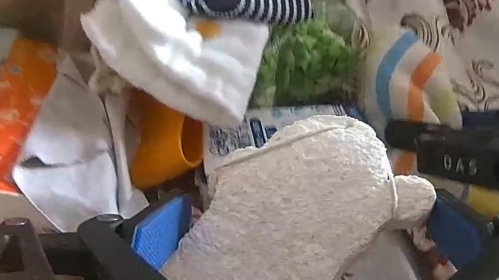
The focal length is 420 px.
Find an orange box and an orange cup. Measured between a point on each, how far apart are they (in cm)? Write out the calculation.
Orange box: pixel (26, 76), depth ≈ 21.0 cm
Orange cup: pixel (170, 147), depth ≈ 21.1 cm
Difference across the image ≈ 10.3 cm
Depth difference = 21.1 − 21.0 = 0.1 cm
Distance = √(difference across the image² + depth difference²) = √(10.3² + 0.1²) = 10.3 cm
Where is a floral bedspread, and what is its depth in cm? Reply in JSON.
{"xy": [490, 25], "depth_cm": 40.2}
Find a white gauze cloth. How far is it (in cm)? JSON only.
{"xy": [302, 203], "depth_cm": 12.2}
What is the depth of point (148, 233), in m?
0.105
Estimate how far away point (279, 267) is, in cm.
11.0
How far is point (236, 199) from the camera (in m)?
0.123
